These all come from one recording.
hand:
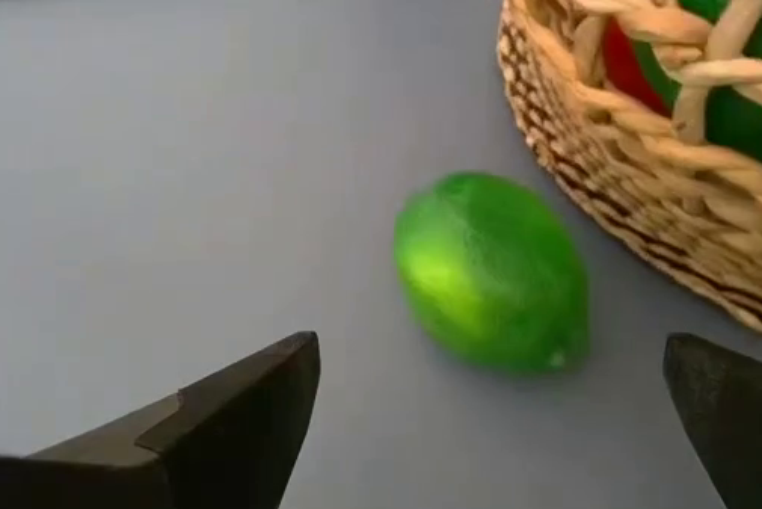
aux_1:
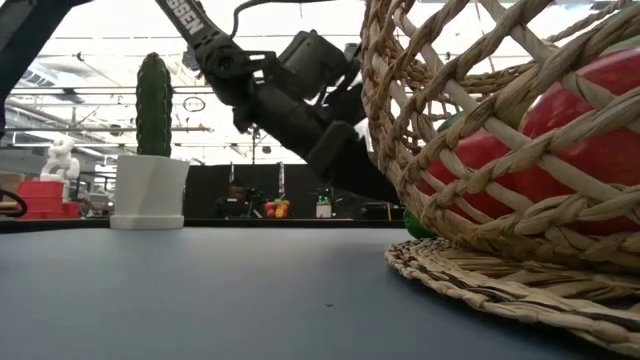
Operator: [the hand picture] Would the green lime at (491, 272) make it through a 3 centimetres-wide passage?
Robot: no
